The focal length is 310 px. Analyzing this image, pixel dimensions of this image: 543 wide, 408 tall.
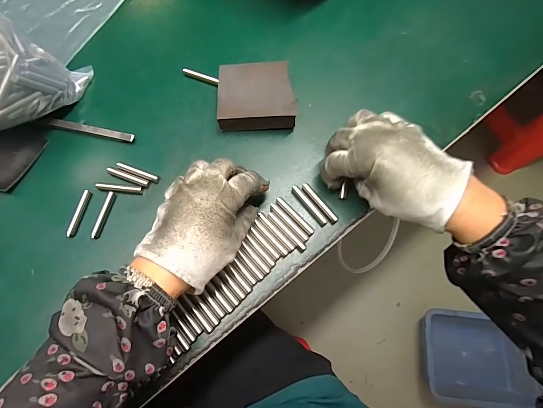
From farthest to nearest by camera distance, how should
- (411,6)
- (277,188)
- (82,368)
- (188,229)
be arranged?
(411,6) > (277,188) > (188,229) > (82,368)

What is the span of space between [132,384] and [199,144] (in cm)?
23.3

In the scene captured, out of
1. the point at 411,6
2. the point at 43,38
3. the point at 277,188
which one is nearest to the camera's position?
the point at 277,188

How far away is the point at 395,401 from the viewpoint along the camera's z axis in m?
0.98

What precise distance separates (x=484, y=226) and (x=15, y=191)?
0.43m

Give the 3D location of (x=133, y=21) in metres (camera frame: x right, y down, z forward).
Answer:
(-0.180, -0.236, 0.385)

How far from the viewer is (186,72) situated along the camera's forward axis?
35.8 cm

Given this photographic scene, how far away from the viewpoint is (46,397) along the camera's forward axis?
17.0 cm

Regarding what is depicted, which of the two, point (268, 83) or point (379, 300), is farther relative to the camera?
point (379, 300)

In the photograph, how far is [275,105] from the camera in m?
0.32

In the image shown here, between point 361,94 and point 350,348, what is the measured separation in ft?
2.89

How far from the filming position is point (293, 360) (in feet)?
1.47

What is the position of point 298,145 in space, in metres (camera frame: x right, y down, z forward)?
(0.028, -0.064, 0.339)

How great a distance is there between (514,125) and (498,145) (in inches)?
3.38

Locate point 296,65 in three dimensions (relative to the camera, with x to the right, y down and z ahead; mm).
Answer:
(29, -165, 370)

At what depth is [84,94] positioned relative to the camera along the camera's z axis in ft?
1.15

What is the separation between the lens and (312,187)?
1.045ft

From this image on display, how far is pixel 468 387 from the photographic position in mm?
977

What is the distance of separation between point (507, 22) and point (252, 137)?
356 mm

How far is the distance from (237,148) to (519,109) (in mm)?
1159

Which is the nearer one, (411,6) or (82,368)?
(82,368)

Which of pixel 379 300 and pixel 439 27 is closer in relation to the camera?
pixel 439 27

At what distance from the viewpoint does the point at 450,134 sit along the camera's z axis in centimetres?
35.1
